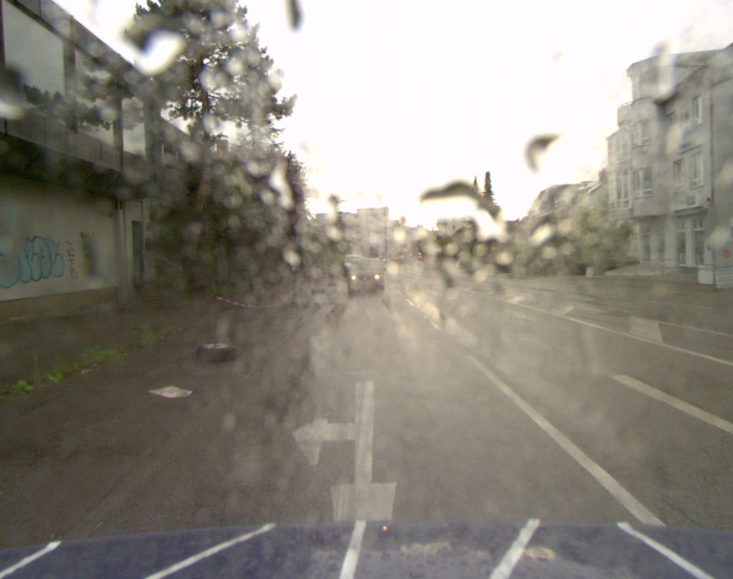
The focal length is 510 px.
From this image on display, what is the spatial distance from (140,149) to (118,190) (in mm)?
2882

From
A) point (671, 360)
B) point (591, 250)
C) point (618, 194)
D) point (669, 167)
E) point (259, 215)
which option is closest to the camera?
point (671, 360)

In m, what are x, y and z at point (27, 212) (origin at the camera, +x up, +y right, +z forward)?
(1.94, -8.38, 12.51)

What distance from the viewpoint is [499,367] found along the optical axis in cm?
778

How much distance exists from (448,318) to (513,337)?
3.64 meters

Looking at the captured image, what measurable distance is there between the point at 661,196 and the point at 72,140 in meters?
29.2

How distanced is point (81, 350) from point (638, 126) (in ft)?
105

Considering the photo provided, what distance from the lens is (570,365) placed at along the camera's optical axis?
7.75m

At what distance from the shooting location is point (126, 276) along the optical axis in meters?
17.3

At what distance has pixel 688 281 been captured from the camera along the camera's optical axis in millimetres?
22804

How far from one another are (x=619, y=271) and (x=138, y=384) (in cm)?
3200

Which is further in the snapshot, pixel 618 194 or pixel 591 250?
pixel 591 250

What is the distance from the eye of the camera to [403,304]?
1867 cm

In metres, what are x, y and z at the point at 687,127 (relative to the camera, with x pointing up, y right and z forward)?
(8.54, 16.88, 26.56)

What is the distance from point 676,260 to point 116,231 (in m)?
28.0

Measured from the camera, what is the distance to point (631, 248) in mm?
46374

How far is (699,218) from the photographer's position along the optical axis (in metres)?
25.5

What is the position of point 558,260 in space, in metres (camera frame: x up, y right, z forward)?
(2.72, 17.26, 46.05)

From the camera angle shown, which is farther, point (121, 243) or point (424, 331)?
point (121, 243)

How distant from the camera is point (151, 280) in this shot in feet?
62.0

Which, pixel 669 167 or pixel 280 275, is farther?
pixel 280 275

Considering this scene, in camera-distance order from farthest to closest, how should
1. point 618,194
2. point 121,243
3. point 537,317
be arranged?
1. point 618,194
2. point 121,243
3. point 537,317

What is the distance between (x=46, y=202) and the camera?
13.2 metres
